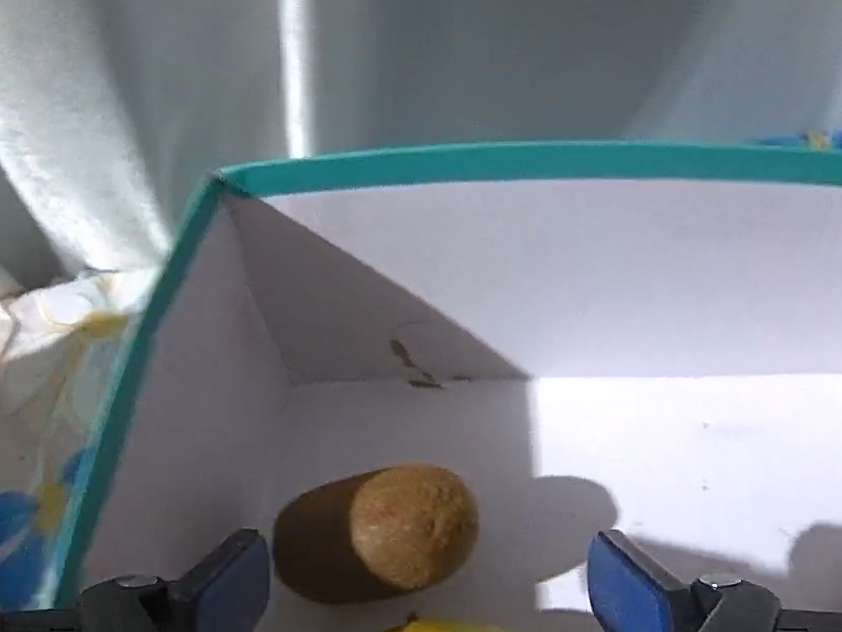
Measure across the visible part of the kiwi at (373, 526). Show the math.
Real size ≈ 3.8 cm
Endpoints: (362, 472), (388, 596)
Size in pixels = √((388 − 362)² + (596 − 472)²) = 127 px
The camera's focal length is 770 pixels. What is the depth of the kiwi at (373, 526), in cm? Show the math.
Depth = focal length × real size ÷ size in pixels = 770 × 3.8 ÷ 127 = 23.0 cm
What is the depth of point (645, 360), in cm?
28.6
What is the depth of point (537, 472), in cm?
27.2
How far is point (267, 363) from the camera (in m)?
0.282
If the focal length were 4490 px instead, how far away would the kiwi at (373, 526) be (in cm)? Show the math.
Depth = focal length × real size ÷ size in pixels = 4490 × 3.8 ÷ 127 = 134.3 cm
